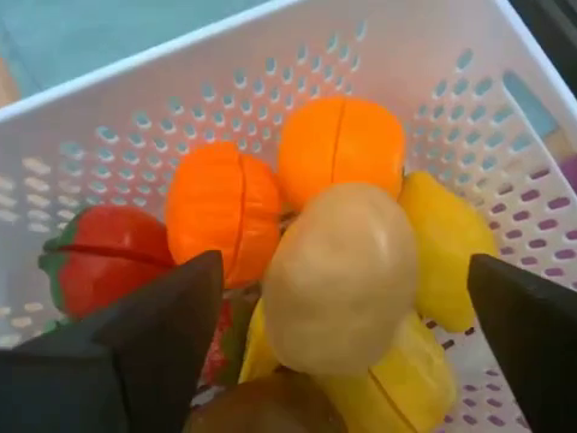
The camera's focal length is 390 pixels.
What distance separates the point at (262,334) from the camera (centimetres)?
About 12.8 cm
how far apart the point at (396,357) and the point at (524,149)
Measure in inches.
About 3.2 in
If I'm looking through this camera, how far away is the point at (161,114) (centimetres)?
About 12.3 cm
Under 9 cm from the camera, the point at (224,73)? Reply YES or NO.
NO
